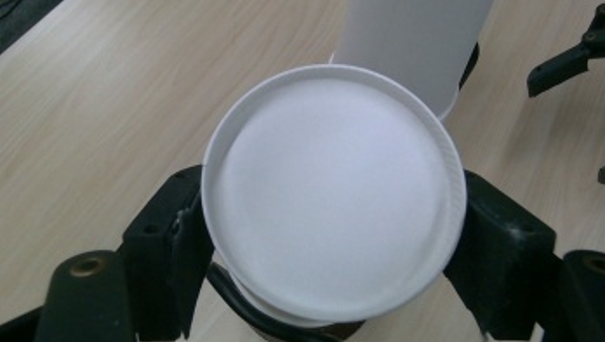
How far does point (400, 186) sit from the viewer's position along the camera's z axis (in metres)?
0.083

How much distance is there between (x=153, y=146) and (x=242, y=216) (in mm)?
272

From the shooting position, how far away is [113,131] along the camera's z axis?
1.082ft

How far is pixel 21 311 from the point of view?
0.884 ft

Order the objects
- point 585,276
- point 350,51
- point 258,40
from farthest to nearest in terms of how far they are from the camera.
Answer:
1. point 258,40
2. point 350,51
3. point 585,276

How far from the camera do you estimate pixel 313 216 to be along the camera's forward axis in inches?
3.17

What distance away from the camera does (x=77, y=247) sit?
288 mm

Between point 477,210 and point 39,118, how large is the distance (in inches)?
15.04

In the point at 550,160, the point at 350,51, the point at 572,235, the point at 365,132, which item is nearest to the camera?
the point at 365,132

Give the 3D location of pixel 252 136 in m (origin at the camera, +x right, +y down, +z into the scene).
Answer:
(-0.011, -0.008, 0.085)

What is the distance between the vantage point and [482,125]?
13.01 inches

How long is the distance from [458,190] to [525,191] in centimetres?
26.9

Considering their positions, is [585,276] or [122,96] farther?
[122,96]

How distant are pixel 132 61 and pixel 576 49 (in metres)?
0.365

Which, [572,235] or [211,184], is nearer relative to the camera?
[211,184]

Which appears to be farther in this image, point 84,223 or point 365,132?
point 84,223

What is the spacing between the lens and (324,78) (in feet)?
0.289

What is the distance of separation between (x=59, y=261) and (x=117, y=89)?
0.529ft

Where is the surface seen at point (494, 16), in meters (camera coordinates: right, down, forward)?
(0.190, -0.153, 0.378)

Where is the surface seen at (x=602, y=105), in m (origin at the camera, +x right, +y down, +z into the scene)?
(0.261, -0.058, 0.338)

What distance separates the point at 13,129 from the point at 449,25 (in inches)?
14.56

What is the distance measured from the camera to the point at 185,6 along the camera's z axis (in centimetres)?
39.0

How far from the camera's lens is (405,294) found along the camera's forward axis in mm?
75
